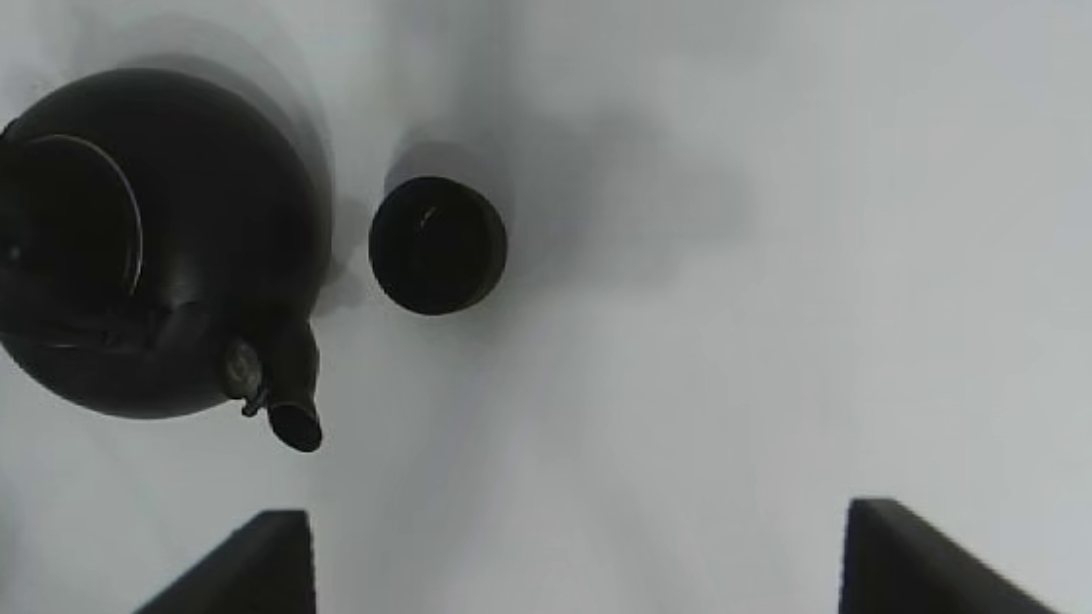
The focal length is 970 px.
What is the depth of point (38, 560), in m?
0.466
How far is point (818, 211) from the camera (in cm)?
35.0
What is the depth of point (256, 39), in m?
0.425
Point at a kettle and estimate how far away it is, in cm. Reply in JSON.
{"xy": [153, 232], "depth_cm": 33.9}
